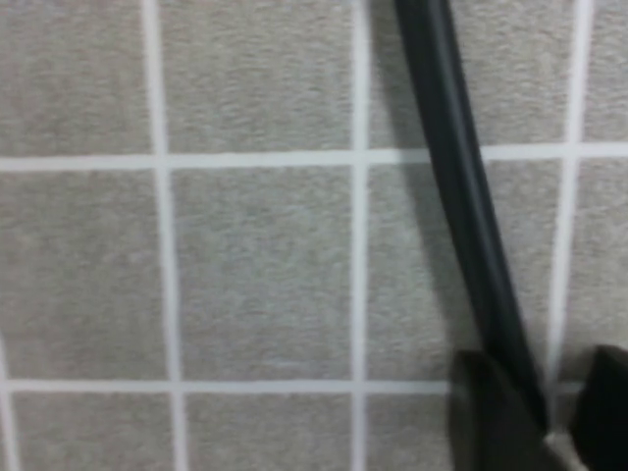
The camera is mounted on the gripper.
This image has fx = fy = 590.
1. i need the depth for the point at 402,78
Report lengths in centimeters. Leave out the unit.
11
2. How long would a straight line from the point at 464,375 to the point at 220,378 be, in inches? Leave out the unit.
2
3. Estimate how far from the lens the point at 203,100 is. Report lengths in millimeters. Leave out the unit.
111
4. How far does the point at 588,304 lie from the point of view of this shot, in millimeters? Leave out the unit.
113
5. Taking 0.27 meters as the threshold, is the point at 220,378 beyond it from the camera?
No
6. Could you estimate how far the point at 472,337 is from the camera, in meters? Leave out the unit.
0.12
